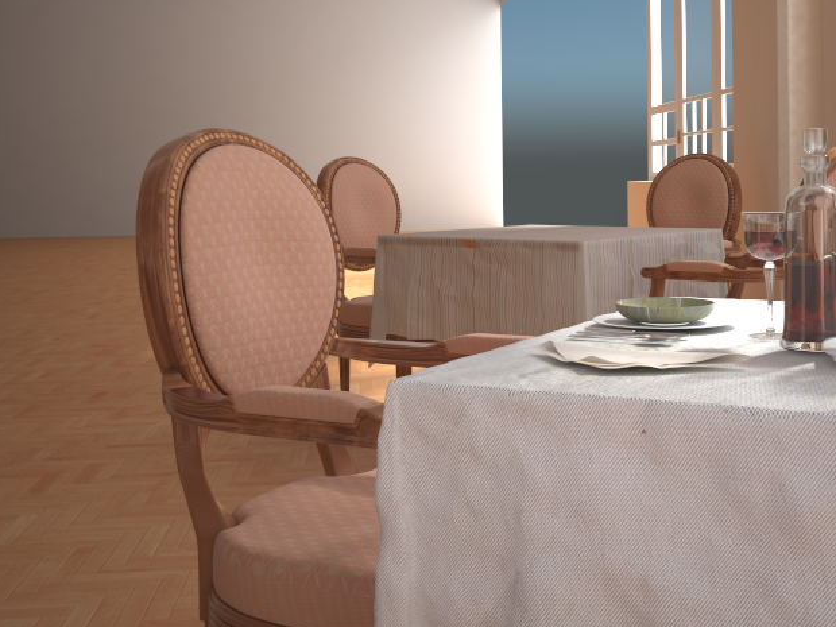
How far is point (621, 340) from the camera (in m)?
1.290
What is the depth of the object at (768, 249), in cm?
129.7
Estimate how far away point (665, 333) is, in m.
1.332
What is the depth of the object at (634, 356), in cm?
113.0
